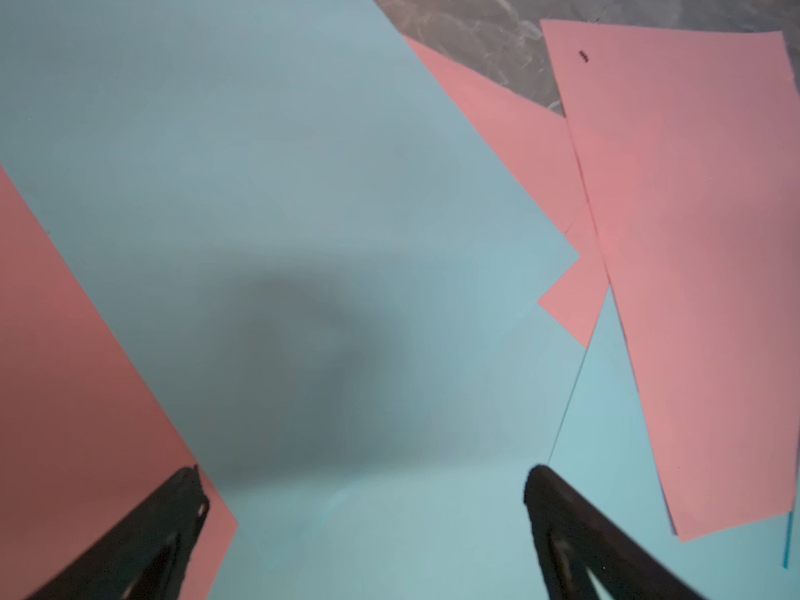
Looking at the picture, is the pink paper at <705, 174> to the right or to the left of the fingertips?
right
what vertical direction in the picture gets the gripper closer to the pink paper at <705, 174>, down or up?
up
